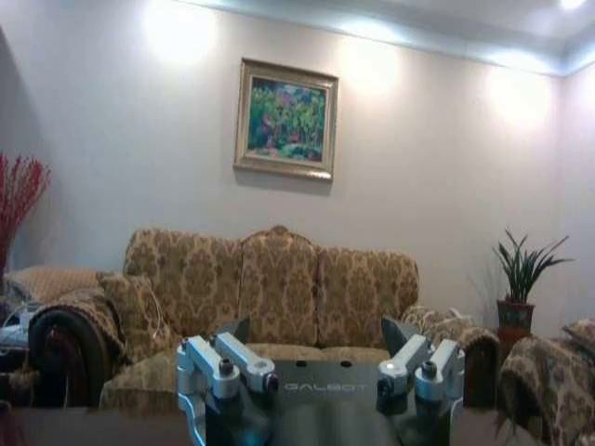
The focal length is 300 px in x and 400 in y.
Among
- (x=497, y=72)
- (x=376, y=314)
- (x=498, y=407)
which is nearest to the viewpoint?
(x=498, y=407)

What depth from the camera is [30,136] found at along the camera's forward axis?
6.940ft

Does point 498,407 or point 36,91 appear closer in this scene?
point 498,407

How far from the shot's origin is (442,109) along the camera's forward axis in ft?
8.519

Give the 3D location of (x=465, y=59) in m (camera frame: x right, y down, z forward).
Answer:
(1.443, -1.093, 2.650)

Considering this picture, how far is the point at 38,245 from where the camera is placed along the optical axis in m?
2.081

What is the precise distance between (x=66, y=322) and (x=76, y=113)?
1.410 meters

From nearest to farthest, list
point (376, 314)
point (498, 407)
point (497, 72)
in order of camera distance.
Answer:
point (498, 407), point (376, 314), point (497, 72)

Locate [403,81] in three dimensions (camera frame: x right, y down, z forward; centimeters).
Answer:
(86.0, -91.0, 255.7)

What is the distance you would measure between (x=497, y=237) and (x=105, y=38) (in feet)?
11.131

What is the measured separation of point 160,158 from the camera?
2247mm

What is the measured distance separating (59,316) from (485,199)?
3006 mm

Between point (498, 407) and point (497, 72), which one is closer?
point (498, 407)

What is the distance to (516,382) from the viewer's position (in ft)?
4.666

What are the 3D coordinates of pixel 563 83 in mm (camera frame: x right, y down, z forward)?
(2426, -976, 2779)

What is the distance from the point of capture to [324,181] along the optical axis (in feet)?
7.989

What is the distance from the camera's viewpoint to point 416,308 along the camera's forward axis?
2.059 m

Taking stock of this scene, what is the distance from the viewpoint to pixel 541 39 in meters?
2.701

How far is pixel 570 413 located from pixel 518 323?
4.037 feet

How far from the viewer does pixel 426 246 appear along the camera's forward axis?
8.283 feet

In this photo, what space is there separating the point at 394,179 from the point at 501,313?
3.858ft

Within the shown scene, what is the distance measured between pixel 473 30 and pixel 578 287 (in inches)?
76.26
